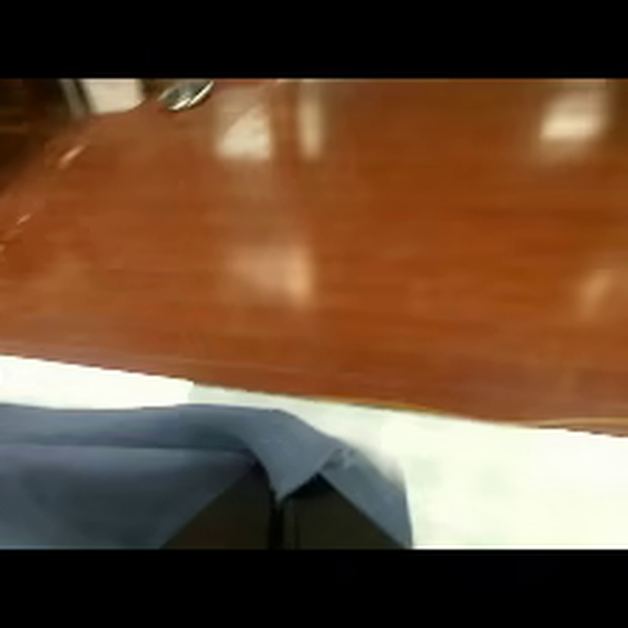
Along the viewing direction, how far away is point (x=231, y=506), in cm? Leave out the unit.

15.7

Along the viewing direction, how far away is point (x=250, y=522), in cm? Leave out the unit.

14.7

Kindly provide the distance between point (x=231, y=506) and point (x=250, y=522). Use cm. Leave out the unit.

1.2

